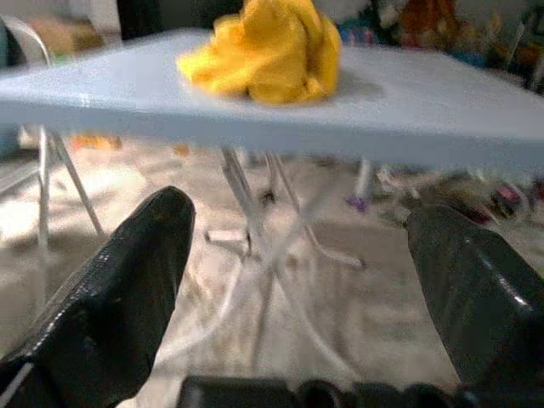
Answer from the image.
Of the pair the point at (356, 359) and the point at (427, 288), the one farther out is the point at (356, 359).
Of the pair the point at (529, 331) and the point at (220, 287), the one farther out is the point at (220, 287).
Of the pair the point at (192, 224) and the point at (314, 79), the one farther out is the point at (314, 79).
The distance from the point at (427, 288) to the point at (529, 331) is 31 mm.
